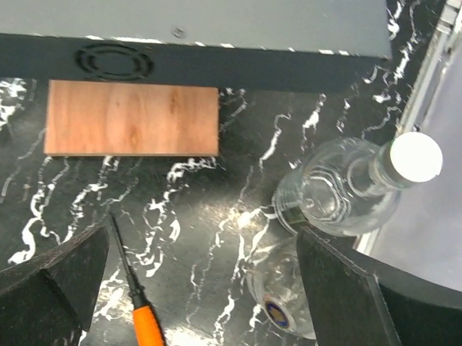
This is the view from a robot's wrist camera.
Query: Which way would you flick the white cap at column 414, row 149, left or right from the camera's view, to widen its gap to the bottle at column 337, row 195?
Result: Right.
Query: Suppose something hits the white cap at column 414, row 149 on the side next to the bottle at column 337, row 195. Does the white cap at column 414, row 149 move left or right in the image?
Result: Right.
